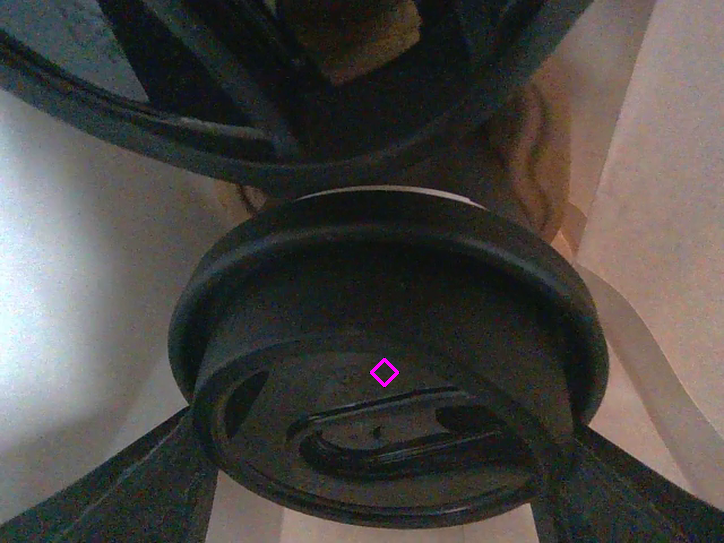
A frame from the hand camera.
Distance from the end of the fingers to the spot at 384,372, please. 2.3cm
